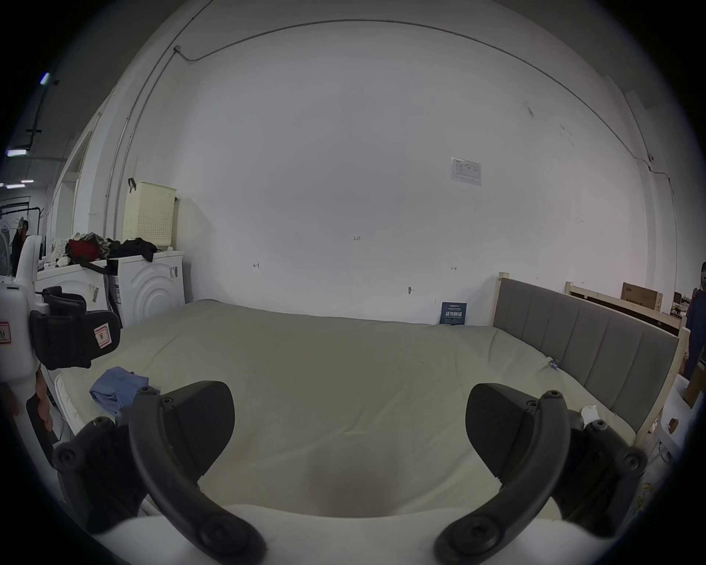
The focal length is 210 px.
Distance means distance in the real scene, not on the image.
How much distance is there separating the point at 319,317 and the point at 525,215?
1.544m

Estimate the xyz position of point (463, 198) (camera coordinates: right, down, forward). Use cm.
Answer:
(68.2, -52.4, 111.4)

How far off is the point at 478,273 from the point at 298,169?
4.297ft

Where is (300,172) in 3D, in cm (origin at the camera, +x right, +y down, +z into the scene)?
(-32.5, -68.1, 115.2)

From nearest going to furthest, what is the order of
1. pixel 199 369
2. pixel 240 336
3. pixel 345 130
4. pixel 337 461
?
1. pixel 337 461
2. pixel 199 369
3. pixel 240 336
4. pixel 345 130

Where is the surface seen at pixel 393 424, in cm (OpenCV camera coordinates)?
(9.6, 33.7, 42.0)

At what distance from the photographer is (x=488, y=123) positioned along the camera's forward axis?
996mm

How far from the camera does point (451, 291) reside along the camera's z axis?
3.956 feet

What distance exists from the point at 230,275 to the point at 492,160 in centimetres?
196.1

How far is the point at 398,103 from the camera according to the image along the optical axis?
1.031 m

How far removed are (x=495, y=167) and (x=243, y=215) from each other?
5.667ft

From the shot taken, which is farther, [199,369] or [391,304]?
[391,304]

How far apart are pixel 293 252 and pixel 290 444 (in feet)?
3.465

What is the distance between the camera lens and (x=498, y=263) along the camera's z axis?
115.7 centimetres

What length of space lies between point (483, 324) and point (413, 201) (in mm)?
928

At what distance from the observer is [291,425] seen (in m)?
0.391

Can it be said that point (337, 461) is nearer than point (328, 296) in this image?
Yes

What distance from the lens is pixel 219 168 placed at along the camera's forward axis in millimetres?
1167

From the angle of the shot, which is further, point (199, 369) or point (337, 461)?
point (199, 369)

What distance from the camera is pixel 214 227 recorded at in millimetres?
1236

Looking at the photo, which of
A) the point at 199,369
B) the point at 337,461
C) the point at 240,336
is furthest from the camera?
the point at 240,336

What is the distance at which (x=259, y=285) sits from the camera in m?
1.271

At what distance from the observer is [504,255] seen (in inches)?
45.11
